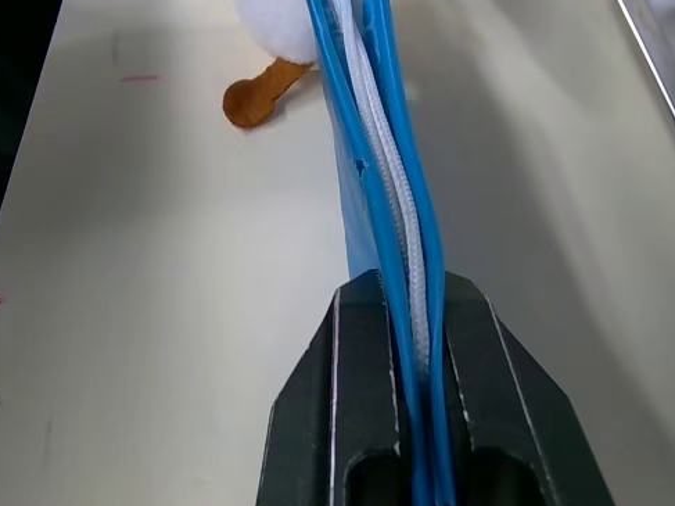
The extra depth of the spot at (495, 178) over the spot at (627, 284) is 0.026m.
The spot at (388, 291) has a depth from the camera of 0.073m.
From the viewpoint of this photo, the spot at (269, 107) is 0.206m away.
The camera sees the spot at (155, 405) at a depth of 0.149m.
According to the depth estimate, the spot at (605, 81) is 0.206m from the camera.
